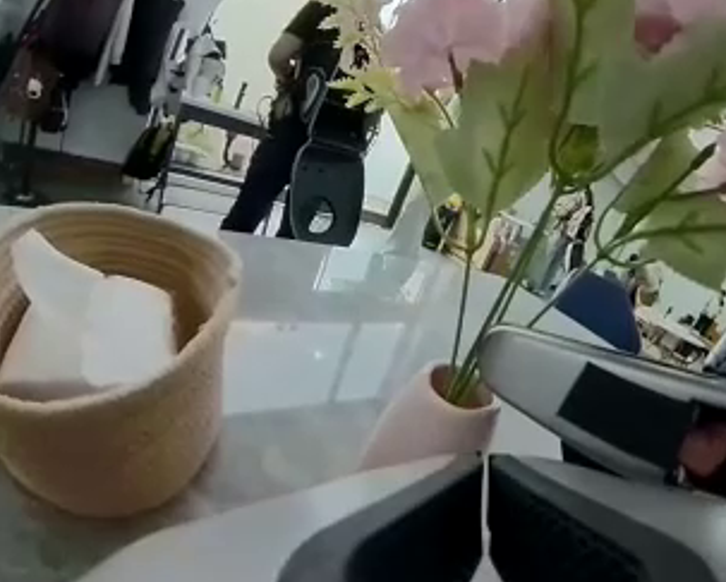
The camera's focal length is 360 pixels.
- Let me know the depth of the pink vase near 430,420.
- 0.135 metres.
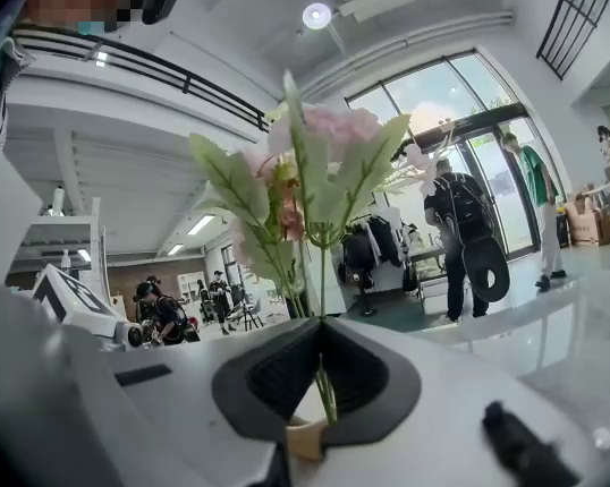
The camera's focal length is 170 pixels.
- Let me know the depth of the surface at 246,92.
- 2.634 metres.
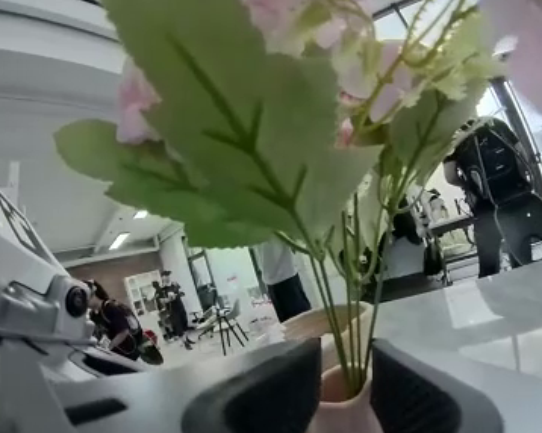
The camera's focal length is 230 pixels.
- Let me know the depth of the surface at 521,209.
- 0.738 metres.
